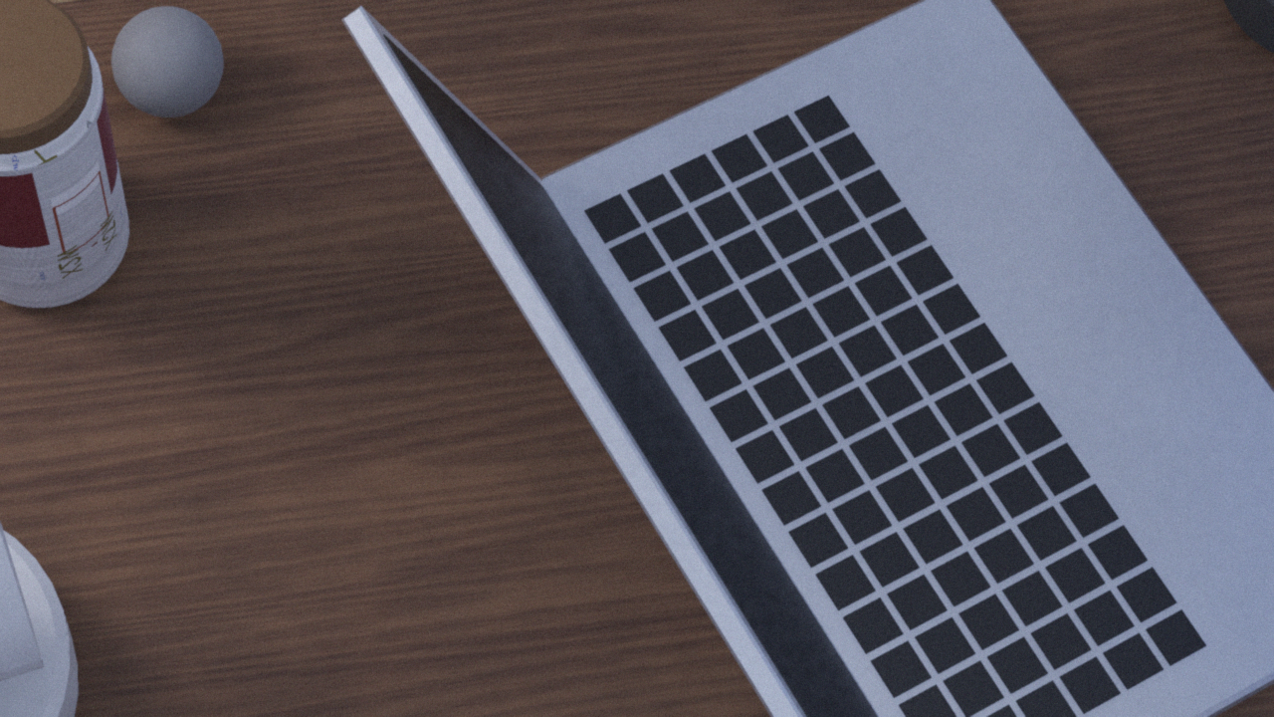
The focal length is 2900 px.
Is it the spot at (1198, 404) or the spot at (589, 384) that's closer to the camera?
Comparing how far the spot at (1198, 404) and the spot at (589, 384) are from the camera, the nearer is the spot at (589, 384).
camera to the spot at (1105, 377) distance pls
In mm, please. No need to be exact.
The image puts the spot at (1105, 377) at a depth of 1101 millimetres.
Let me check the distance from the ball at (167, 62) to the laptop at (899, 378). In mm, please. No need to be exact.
The straight-line distance between the ball at (167, 62) and the laptop at (899, 378) is 302 millimetres.
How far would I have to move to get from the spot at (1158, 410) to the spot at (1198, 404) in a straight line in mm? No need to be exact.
As the crow flies, the spot at (1158, 410) to the spot at (1198, 404) is 16 millimetres.
